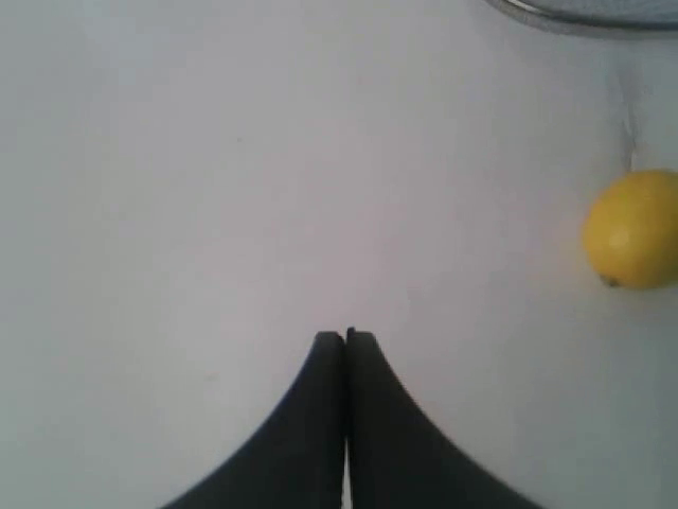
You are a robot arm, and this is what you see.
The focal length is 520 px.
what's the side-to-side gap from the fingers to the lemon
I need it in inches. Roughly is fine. 5 inches right
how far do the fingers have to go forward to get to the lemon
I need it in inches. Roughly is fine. 5 inches
